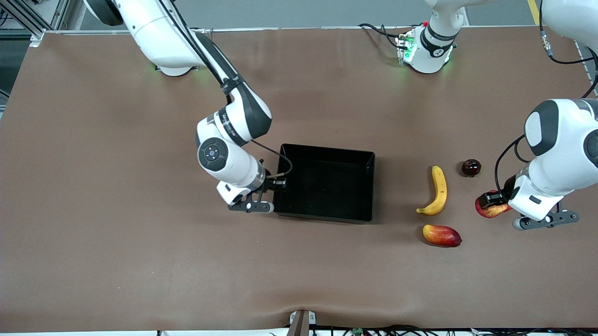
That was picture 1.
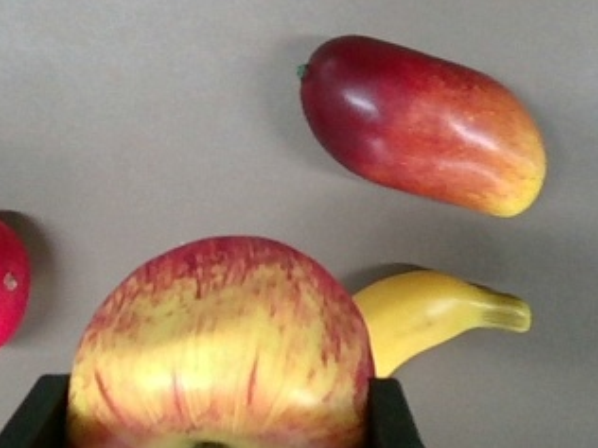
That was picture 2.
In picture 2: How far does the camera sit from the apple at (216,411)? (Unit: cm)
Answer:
13.3 centimetres
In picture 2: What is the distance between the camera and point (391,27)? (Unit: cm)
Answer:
36.4 centimetres
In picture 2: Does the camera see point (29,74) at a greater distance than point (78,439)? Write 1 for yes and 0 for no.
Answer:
1
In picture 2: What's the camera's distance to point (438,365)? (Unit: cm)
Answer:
40.0 centimetres
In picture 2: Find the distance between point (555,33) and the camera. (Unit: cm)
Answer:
36.3 centimetres
